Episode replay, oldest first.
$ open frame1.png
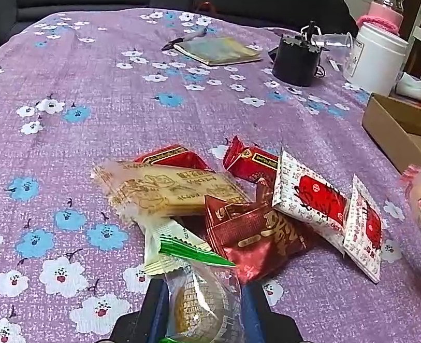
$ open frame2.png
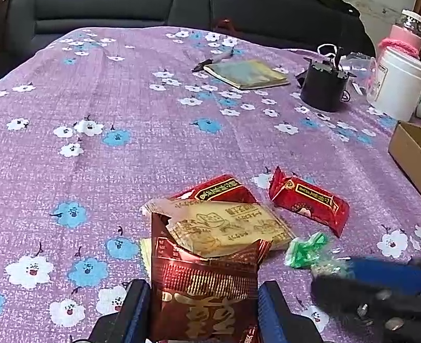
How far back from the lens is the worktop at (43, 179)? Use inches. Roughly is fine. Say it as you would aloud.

eight inches

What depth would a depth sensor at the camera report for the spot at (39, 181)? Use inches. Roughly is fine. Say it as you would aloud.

eight inches

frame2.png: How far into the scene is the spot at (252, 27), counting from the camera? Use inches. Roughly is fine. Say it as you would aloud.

fifty-four inches

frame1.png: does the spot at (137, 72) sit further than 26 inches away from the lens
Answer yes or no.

no

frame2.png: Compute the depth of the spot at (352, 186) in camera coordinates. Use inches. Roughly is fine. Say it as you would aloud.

eleven inches

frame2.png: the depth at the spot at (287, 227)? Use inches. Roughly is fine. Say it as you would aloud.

eight inches

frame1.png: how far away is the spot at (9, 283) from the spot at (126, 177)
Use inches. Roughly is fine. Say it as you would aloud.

three inches

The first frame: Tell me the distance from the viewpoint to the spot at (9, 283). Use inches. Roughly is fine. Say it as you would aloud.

five inches

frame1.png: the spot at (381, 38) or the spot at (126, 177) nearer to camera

the spot at (126, 177)

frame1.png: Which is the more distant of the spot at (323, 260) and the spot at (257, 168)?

the spot at (257, 168)

